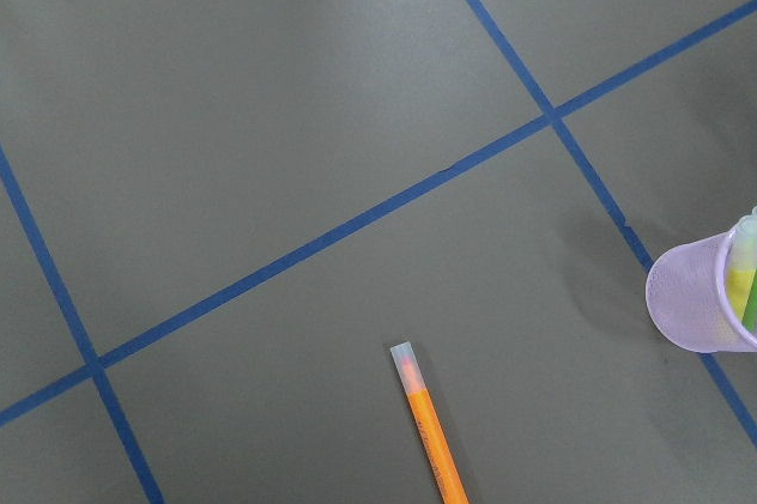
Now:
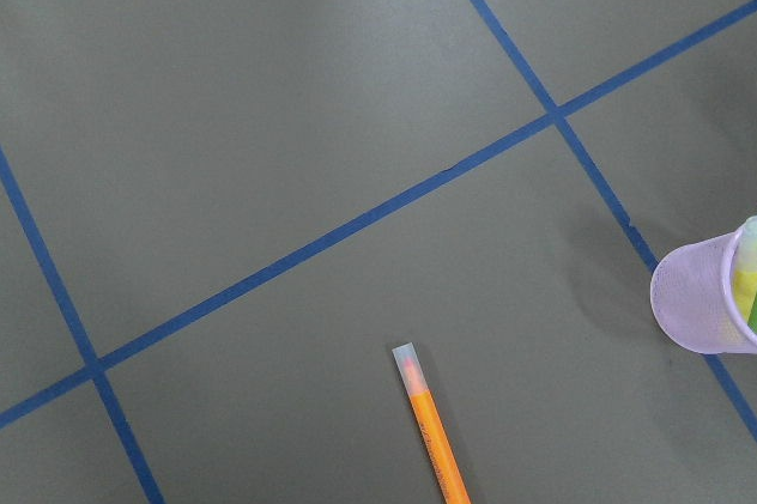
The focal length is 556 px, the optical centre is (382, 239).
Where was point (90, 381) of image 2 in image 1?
[90, 379]
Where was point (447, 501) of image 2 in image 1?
[444, 498]
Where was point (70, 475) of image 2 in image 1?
[69, 473]
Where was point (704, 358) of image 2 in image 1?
[700, 357]
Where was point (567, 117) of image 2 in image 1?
[563, 118]
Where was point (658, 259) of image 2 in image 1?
[653, 258]
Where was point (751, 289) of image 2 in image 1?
[745, 288]
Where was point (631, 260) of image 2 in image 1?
[627, 259]
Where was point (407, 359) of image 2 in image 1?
[405, 358]
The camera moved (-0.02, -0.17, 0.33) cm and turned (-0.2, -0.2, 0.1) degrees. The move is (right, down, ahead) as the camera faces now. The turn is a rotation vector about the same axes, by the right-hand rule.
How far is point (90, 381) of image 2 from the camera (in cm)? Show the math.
In image 1: (90, 379)
Lens distortion: small
Corrected for the turn = (90, 379) rotated by (0.2, 0.2, -0.1) degrees = (93, 377)
Parallax in y = 377 - 381 = -4 px, too small to triangulate
Depth ~ 40.8 cm
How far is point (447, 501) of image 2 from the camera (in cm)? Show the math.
In image 1: (444, 498)
Lens distortion: small
Corrected for the turn = (444, 498) rotated by (0.2, 0.2, -0.1) degrees = (446, 496)
Parallax in y = 496 - 501 = -5 px, too small to triangulate
Depth ~ 38.7 cm
